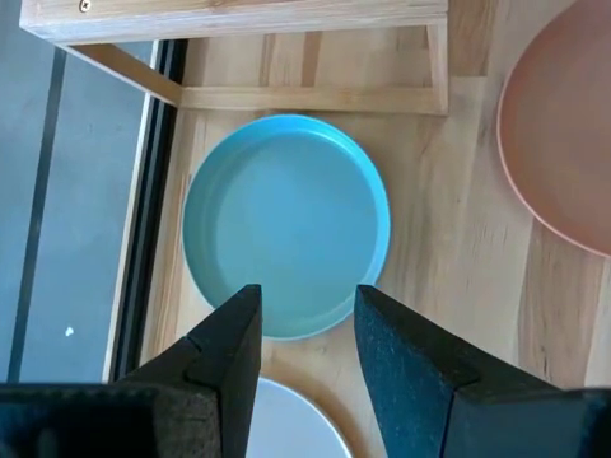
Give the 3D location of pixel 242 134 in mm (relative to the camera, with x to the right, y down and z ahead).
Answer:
(-56, -84, 362)

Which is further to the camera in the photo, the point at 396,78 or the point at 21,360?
the point at 21,360

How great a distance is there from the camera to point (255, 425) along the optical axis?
0.36 m

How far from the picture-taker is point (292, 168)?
0.36m

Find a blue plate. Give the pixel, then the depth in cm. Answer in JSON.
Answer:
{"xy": [287, 223], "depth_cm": 35.9}

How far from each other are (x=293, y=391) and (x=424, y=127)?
0.23 metres

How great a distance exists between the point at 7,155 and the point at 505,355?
2.12m

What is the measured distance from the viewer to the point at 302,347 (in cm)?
34.9

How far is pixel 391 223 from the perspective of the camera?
331 millimetres

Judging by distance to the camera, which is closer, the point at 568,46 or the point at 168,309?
the point at 568,46

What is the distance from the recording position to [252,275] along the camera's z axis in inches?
14.44

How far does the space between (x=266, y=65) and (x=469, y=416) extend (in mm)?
368

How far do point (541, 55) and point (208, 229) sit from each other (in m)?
0.29

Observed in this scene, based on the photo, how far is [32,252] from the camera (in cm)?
165.9

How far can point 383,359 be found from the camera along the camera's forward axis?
0.285 ft

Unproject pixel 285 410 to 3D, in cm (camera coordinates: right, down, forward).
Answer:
(-1.7, 15.4, 34.7)

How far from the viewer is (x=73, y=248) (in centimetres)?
158.4

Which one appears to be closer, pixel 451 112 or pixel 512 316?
pixel 512 316
